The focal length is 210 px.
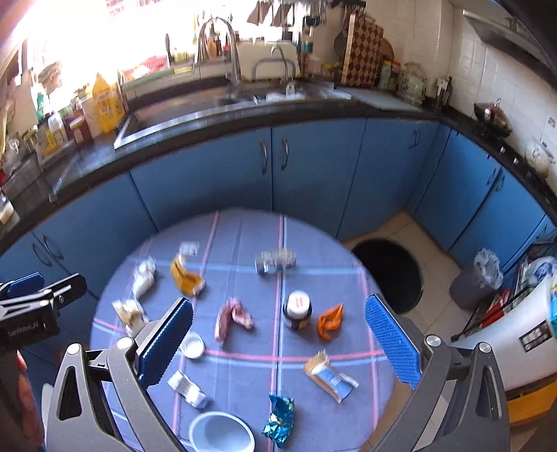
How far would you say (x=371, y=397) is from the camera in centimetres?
24.0

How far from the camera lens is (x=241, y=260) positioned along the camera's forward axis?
0.413 metres

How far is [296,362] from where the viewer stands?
0.290m

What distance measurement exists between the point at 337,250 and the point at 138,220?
0.509 meters

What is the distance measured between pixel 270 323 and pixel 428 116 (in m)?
1.168

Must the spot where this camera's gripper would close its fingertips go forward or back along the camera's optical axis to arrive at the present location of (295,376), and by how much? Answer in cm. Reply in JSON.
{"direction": "forward", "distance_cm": 14.5}

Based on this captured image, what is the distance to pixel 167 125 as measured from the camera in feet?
1.439

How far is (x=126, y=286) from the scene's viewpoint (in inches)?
14.16

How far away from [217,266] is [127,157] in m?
0.327

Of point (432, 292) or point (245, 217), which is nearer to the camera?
point (245, 217)

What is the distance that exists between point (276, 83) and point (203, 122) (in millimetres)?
615

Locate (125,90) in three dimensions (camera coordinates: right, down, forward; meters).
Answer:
(-0.540, -0.512, 0.473)

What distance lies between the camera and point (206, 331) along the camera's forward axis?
1.042ft

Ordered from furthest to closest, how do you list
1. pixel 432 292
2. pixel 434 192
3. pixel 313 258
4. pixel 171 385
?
pixel 434 192
pixel 432 292
pixel 313 258
pixel 171 385

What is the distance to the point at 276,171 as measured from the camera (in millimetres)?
620

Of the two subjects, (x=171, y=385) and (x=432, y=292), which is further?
(x=432, y=292)

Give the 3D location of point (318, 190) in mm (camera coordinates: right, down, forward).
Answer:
(147, -172, 776)

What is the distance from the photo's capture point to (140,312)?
30.1 centimetres

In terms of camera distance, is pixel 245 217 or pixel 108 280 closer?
pixel 245 217

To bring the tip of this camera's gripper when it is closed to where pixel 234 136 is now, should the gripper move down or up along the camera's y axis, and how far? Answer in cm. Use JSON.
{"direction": "up", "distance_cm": 28.1}

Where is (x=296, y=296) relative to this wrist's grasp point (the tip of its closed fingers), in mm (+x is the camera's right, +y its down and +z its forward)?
(24, 48, 162)

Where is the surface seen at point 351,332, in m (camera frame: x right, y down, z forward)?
(0.123, 0.161, 0.318)

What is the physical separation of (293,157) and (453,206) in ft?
3.591

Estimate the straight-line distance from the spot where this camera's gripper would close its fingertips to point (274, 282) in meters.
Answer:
0.257

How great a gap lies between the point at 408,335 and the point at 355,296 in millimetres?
307

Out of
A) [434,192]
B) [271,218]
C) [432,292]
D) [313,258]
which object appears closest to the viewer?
[313,258]

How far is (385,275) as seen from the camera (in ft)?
1.957
